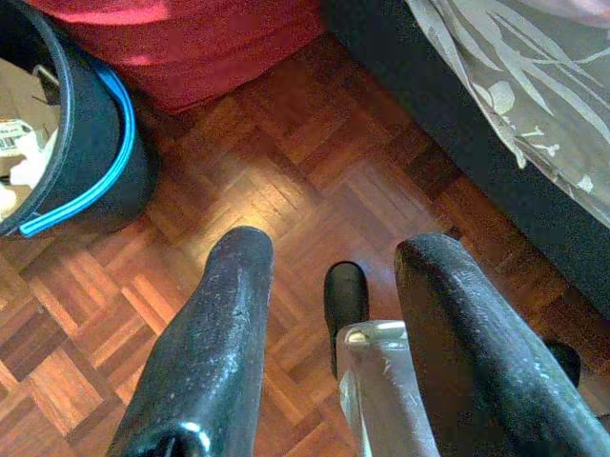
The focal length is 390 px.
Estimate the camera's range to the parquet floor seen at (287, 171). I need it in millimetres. 662 millimetres
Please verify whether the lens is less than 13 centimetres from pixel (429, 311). Yes
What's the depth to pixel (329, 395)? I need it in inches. 25.2 inches
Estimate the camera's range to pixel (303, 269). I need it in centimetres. 65.4 centimetres
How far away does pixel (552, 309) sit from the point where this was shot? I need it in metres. 0.618 metres
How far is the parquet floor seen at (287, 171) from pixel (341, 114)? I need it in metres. 0.136 metres
